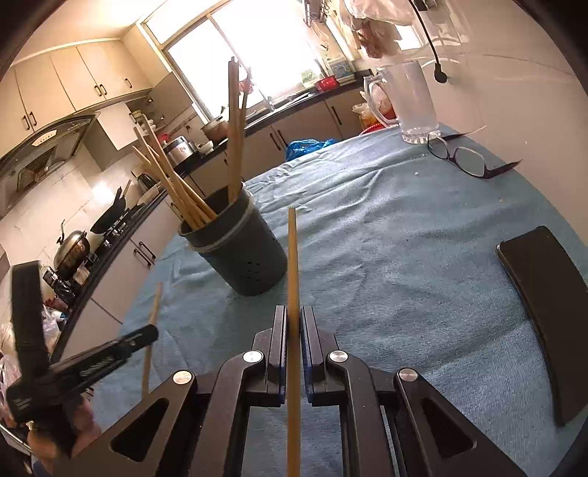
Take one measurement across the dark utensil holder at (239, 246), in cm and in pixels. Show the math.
Physical span ≈ 7.0 cm
Edge pixels: (213, 268), (263, 219)
Span in the image = sqrt((263 - 213)^2 + (268 - 219)^2) = 70 px
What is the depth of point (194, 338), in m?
0.24
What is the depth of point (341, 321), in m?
0.17
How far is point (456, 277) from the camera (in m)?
0.14
